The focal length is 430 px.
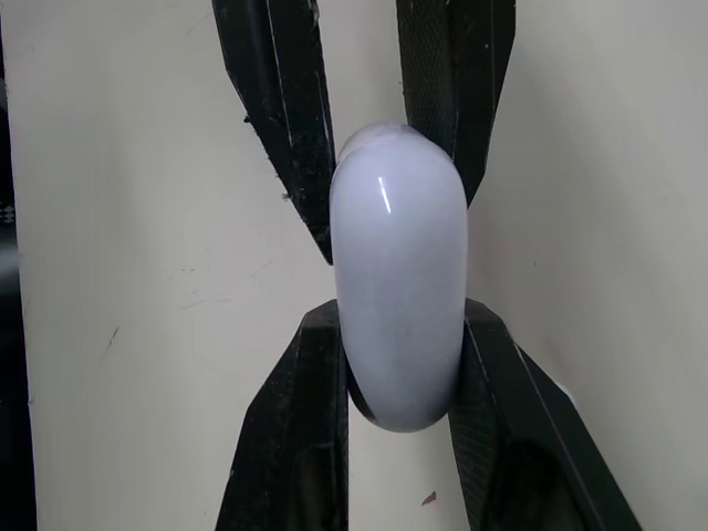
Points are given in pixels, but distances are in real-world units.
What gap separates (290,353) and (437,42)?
0.186 ft

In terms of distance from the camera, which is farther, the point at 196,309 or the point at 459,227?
the point at 196,309

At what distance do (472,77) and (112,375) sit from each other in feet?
0.614

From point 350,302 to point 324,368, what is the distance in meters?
0.011

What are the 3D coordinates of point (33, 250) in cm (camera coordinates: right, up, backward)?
(-15.5, 0.8, -20.6)

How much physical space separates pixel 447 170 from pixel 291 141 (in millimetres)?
27

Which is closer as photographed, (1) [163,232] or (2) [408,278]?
(2) [408,278]

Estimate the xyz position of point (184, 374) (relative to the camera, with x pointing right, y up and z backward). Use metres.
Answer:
(-0.073, -0.046, -0.184)

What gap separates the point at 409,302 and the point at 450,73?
3.9 cm

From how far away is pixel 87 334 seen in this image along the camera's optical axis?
0.631 ft

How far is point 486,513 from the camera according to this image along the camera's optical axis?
0.212 ft

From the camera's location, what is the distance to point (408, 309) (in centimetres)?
6.4

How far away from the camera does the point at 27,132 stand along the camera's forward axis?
224 mm

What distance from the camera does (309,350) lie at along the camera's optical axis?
0.230 feet

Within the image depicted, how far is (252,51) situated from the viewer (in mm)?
69

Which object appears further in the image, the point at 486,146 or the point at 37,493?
the point at 37,493

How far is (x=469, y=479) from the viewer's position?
0.224 ft

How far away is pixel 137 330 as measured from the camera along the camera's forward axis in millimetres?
191

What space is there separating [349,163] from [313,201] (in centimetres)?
1.4

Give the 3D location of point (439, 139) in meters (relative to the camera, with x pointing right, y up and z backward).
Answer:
(0.015, 0.023, -0.079)

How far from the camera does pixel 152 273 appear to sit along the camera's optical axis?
7.76 inches
